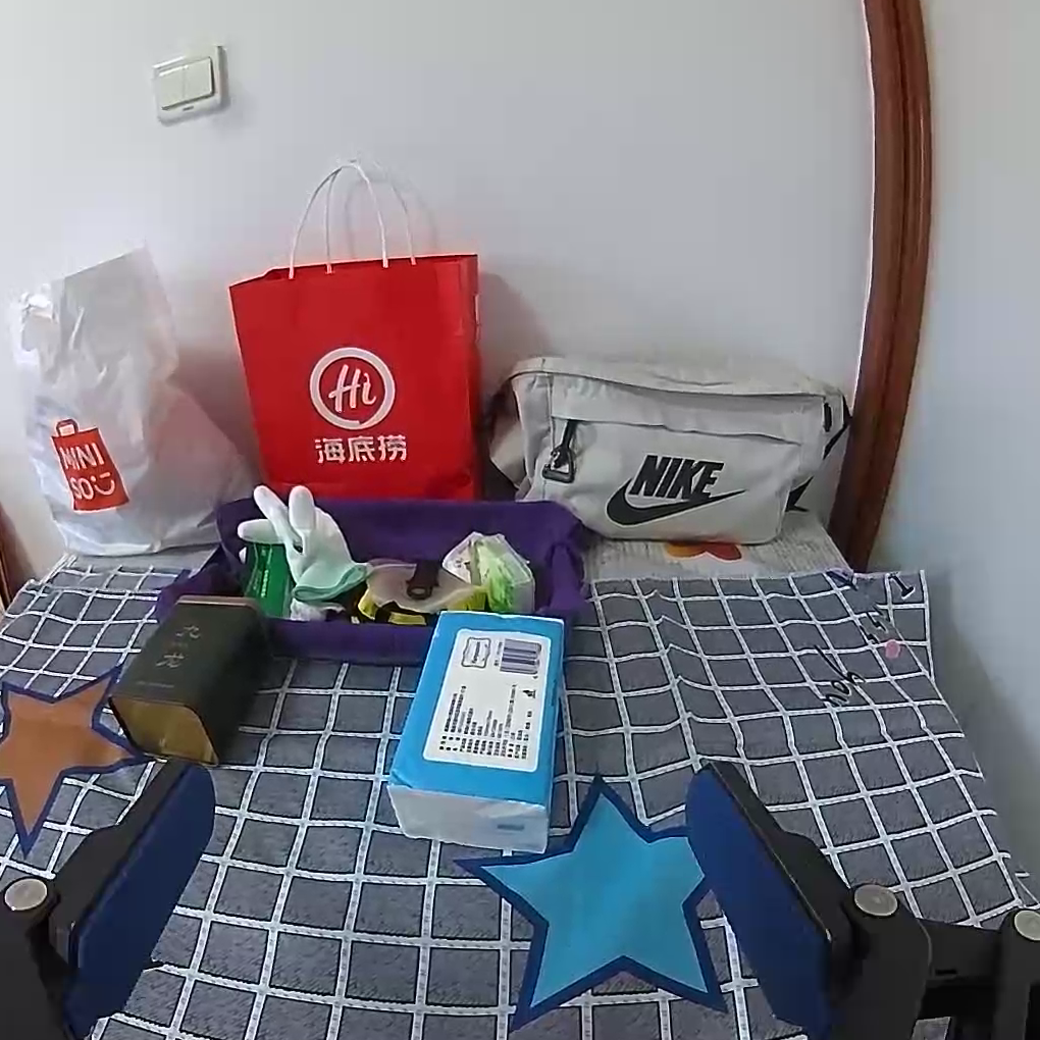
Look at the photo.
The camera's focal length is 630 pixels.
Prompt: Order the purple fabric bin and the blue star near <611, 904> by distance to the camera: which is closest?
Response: The blue star is nearer the lens.

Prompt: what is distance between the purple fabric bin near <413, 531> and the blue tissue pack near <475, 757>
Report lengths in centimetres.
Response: Best guess: 33.5 cm.

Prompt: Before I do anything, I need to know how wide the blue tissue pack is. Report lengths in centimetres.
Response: Just about 8.9 cm.

